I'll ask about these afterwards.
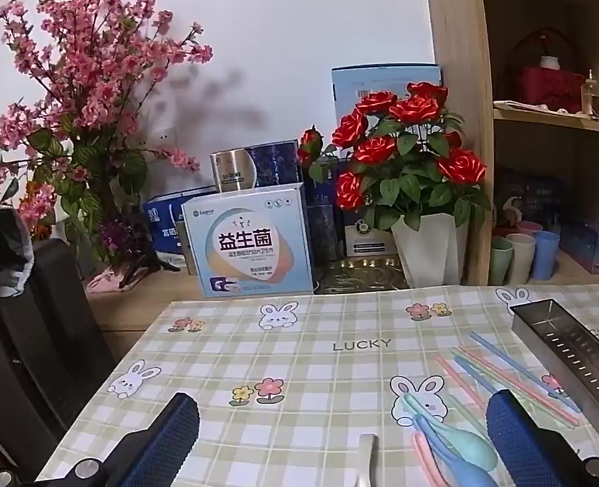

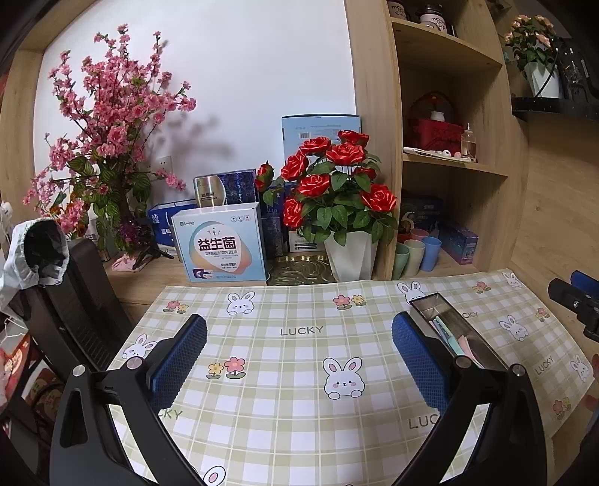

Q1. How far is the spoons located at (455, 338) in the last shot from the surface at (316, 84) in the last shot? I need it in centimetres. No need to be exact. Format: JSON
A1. {"answer_cm": 90}

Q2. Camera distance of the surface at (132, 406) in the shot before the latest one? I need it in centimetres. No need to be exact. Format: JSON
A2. {"answer_cm": 46}

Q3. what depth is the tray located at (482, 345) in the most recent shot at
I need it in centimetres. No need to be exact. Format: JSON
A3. {"answer_cm": 32}

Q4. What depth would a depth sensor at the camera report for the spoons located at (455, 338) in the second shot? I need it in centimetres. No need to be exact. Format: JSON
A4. {"answer_cm": 39}

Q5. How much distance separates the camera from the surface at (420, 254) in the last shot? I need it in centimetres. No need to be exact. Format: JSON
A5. {"answer_cm": 64}

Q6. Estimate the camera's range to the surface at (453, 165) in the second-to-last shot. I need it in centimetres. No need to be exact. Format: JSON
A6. {"answer_cm": 52}

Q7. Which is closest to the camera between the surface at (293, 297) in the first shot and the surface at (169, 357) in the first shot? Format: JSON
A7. {"answer": "surface at (169, 357) in the first shot"}

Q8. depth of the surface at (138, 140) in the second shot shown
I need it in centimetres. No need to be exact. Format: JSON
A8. {"answer_cm": 75}

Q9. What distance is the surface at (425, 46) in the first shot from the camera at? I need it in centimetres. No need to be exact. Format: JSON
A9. {"answer_cm": 81}

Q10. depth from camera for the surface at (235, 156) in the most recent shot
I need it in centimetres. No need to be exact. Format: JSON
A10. {"answer_cm": 82}

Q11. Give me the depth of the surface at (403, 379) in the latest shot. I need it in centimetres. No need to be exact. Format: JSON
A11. {"answer_cm": 33}

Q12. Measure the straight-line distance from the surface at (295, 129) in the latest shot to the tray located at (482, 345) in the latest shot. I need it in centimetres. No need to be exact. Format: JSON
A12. {"answer_cm": 81}

